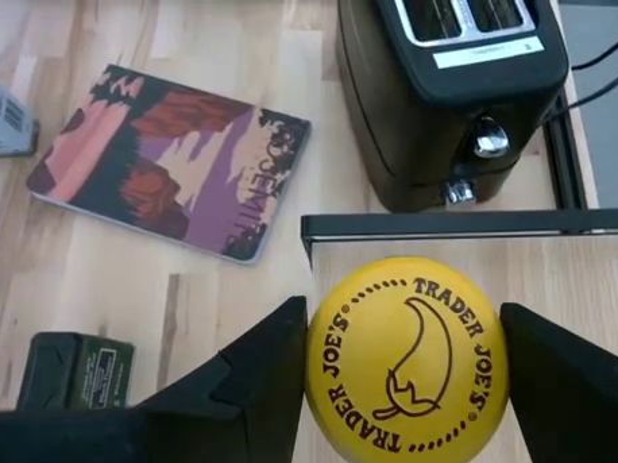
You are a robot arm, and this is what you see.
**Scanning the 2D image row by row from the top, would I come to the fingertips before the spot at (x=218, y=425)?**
Yes.

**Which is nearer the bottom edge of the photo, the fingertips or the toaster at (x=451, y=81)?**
The fingertips are closer to the bottom edge than the toaster at (x=451, y=81).

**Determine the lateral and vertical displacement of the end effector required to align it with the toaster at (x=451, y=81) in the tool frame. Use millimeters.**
Move 42 millimeters to the right and 57 millimeters up.

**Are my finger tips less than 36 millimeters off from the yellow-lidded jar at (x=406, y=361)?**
Yes

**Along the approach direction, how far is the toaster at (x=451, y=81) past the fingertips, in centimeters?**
Close to 19.3 centimeters.

